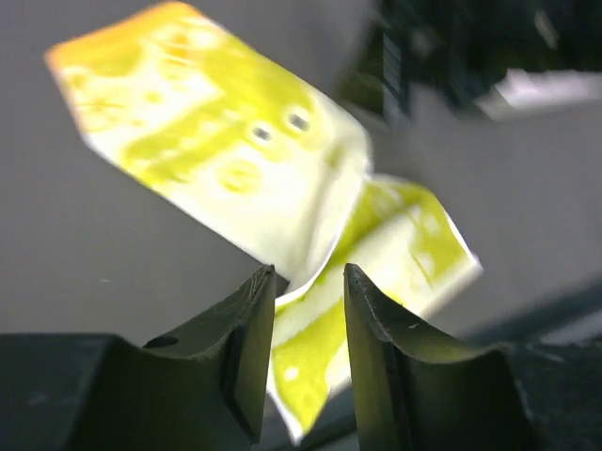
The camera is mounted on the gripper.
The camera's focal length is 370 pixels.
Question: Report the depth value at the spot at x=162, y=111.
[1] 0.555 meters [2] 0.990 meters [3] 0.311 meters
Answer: 3

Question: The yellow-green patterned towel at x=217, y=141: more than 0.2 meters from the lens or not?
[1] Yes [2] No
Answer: 1

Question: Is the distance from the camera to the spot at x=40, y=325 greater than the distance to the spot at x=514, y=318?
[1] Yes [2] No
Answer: 2

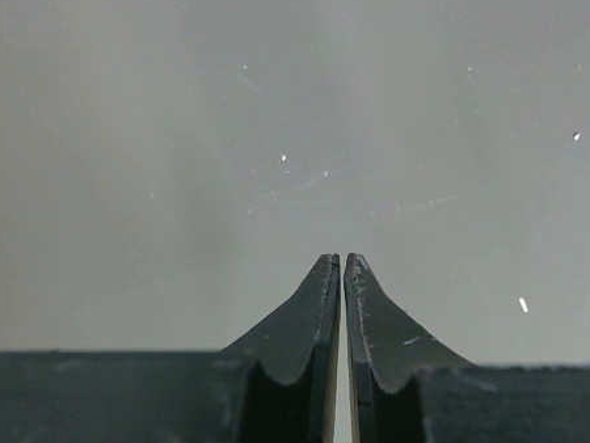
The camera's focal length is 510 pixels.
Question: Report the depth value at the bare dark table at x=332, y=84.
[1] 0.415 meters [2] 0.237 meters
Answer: 2

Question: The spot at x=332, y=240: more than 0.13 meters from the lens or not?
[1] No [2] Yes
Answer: 2

